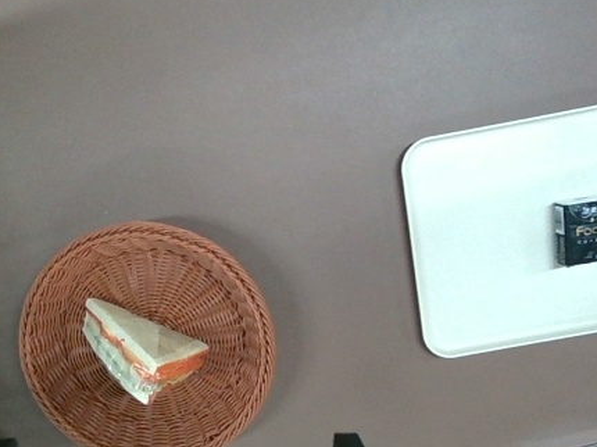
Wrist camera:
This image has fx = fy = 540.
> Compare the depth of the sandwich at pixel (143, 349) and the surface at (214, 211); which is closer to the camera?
The sandwich at pixel (143, 349).
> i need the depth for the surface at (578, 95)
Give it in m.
Its depth is about 0.639 m.
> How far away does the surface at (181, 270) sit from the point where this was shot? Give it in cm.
61.5 cm from the camera.
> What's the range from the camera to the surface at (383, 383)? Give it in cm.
66.8 cm, roughly.
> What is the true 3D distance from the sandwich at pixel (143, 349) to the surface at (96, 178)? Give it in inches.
~8.3 in
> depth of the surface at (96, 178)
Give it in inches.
The depth is 24.0 in.
